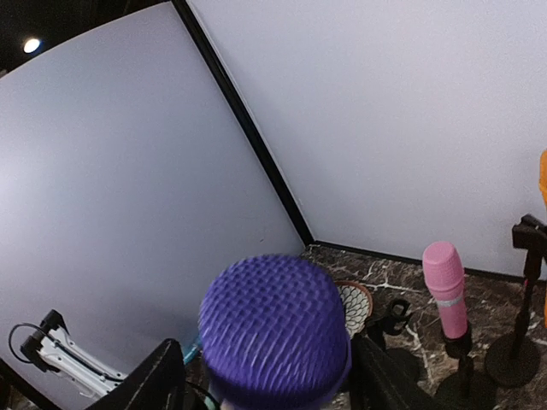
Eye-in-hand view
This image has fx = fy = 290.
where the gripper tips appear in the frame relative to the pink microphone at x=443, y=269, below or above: Below.
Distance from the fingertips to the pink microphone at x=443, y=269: 234 mm.
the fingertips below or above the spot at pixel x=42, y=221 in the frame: Below.
